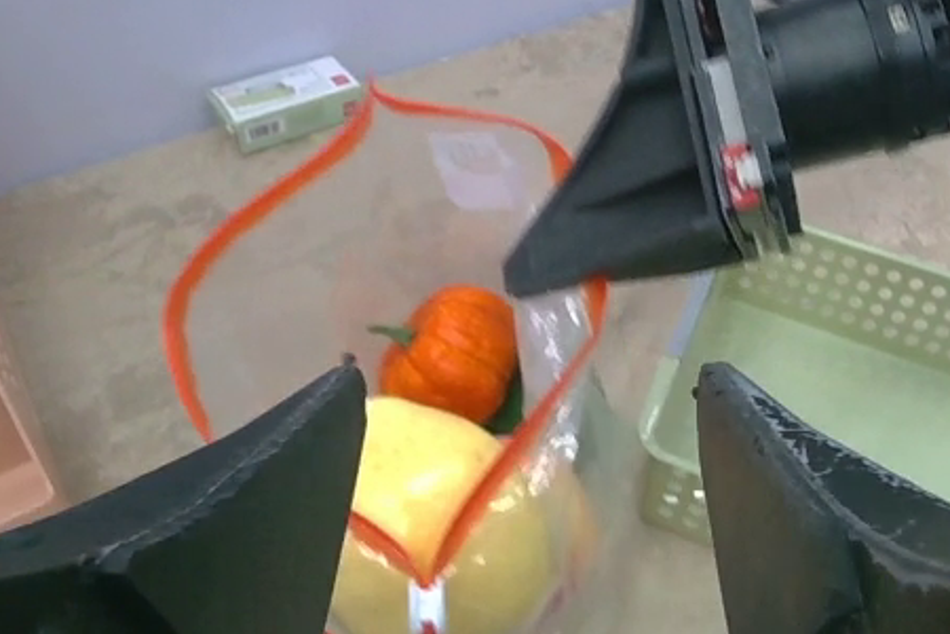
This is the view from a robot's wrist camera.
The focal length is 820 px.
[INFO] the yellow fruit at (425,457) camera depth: 268 millimetres.
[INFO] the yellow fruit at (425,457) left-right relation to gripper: Left.
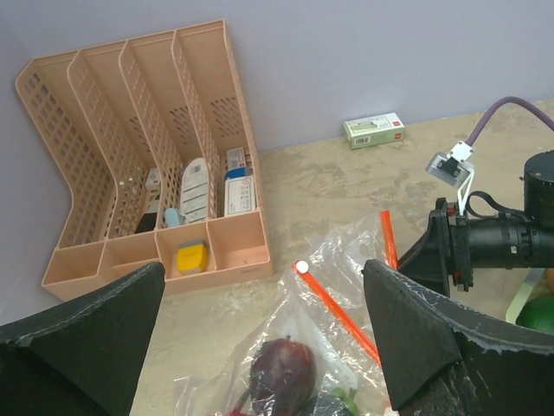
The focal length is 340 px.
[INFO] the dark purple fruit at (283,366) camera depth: 363 millimetres.
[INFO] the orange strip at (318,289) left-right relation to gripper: Right.
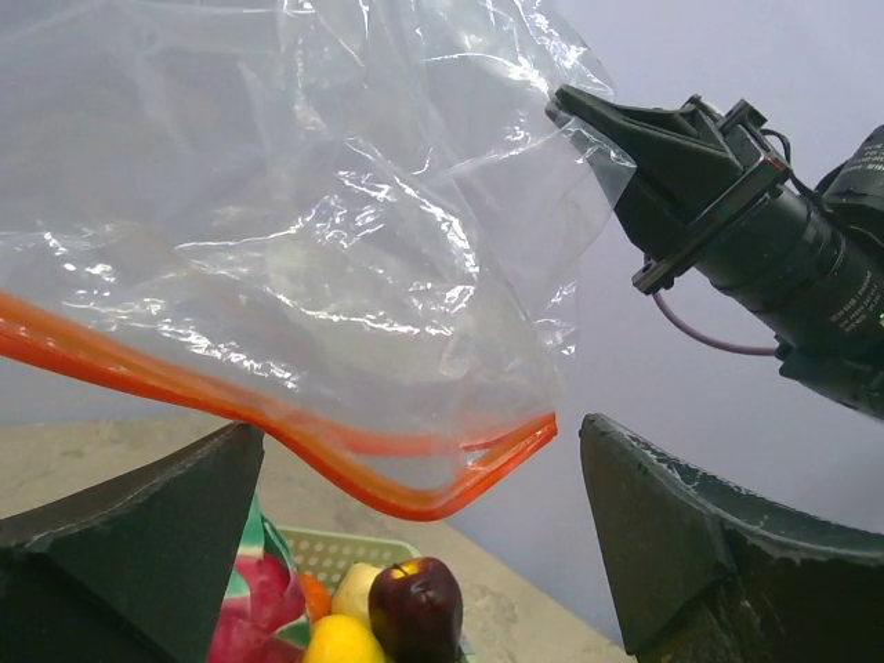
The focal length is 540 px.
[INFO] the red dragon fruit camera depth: 348 millimetres.
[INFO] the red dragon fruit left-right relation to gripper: Left.
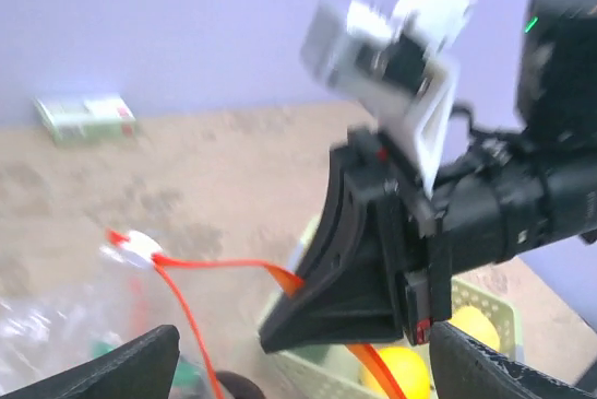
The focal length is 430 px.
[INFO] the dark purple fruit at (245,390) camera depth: 265 millimetres.
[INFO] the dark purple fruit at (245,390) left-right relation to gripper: Left.
